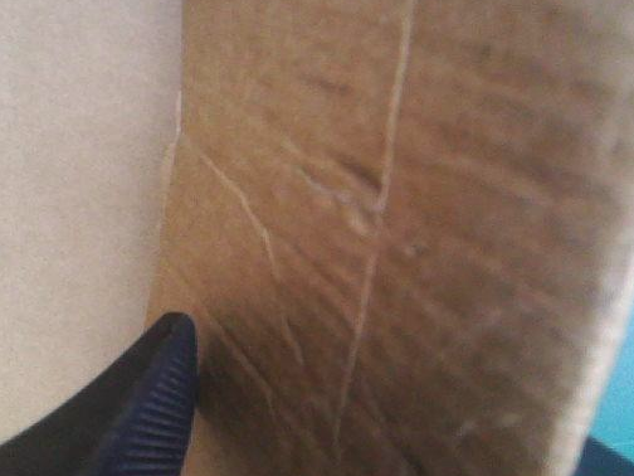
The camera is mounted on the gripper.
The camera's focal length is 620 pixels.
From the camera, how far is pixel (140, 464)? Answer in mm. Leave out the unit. 87
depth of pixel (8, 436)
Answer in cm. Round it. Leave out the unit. 20
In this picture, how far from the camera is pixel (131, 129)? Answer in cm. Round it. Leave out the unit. 17
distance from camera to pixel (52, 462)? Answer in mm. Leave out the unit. 71
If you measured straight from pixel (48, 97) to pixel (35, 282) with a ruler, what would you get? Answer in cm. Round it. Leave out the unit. 5
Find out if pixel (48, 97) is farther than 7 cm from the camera yes
